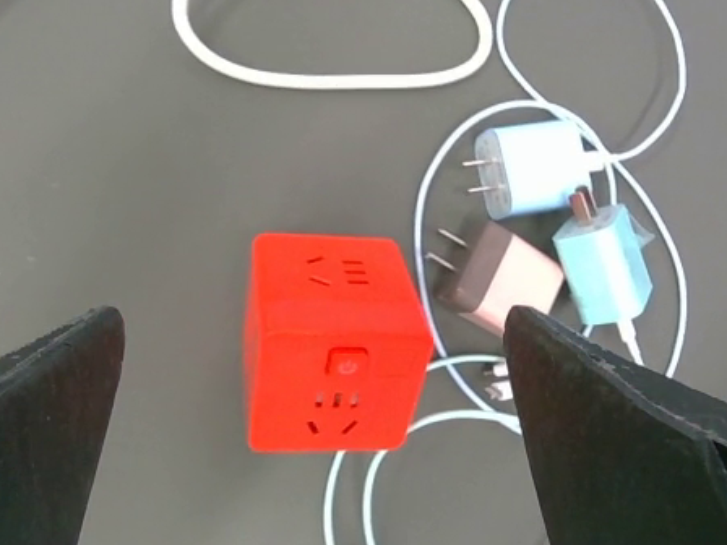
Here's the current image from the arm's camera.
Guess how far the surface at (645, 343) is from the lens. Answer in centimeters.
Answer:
about 33.1 centimetres
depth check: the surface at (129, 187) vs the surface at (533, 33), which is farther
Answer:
the surface at (533, 33)
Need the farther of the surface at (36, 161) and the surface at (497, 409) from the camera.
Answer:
the surface at (497, 409)
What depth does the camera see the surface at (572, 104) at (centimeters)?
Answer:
about 33.4 centimetres
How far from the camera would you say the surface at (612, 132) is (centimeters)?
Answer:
about 33.9 centimetres
